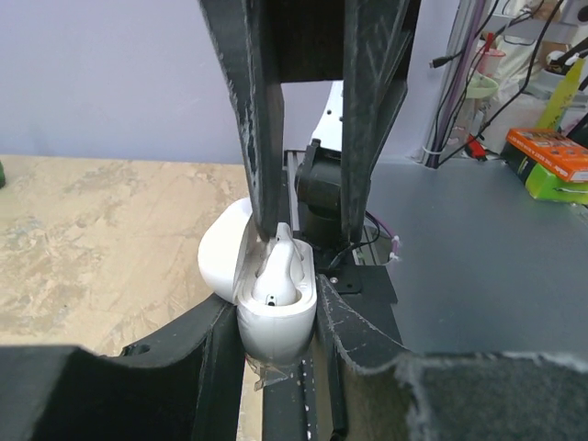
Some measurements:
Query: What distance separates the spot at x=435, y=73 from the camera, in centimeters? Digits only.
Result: 65.9
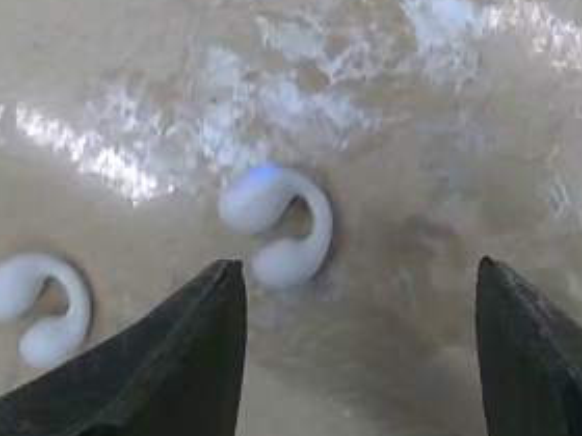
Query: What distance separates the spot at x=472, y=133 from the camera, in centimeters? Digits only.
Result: 17.7
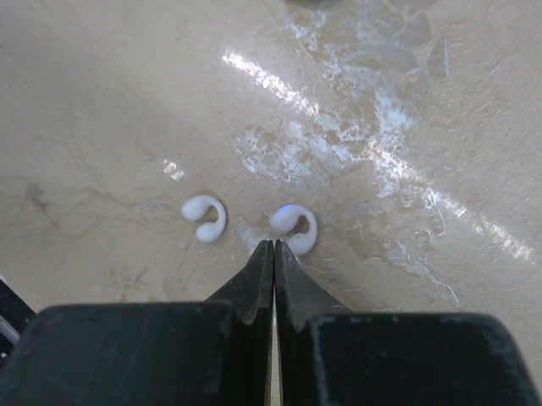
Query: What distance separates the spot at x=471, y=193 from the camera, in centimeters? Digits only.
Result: 16.7
